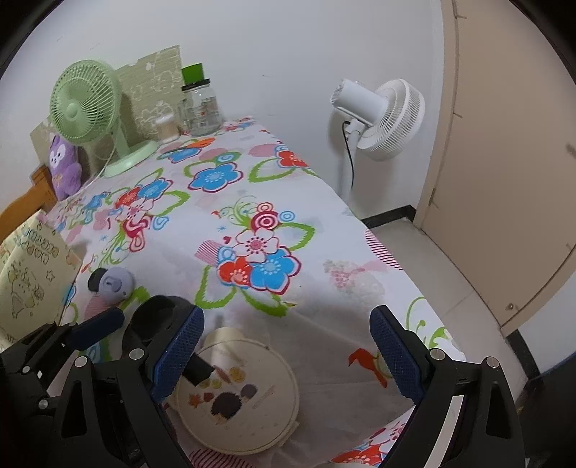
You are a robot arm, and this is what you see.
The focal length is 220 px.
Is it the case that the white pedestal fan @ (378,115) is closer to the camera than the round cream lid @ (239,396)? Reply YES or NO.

NO

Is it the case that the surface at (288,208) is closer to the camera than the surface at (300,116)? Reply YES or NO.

YES

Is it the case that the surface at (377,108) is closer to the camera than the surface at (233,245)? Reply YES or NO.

NO

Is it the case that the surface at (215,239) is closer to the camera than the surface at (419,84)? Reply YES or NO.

YES

